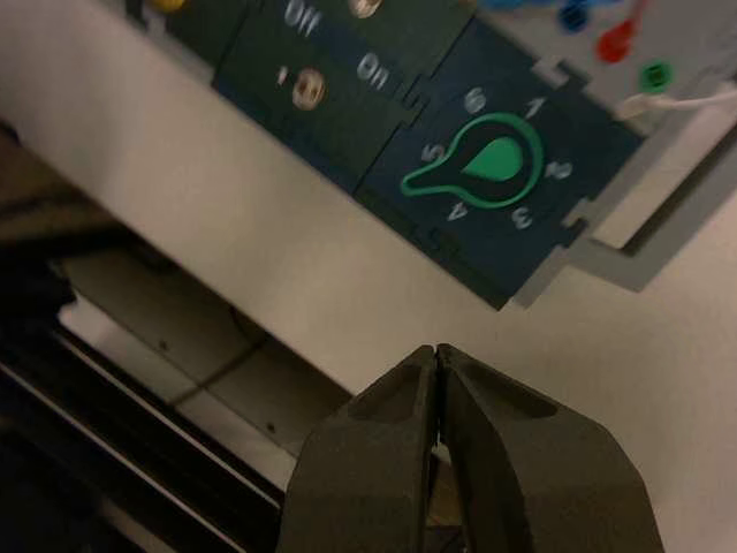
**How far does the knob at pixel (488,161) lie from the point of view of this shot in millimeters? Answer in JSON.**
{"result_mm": 218}

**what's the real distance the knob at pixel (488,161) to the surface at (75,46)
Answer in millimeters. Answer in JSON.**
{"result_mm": 347}

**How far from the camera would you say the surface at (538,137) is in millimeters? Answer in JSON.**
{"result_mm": 229}

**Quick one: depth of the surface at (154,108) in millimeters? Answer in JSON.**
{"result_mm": 382}

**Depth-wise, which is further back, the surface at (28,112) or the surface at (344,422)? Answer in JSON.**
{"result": "surface at (28,112)"}

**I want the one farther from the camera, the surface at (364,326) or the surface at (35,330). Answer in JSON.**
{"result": "surface at (35,330)"}

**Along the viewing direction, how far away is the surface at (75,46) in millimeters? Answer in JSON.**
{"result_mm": 388}

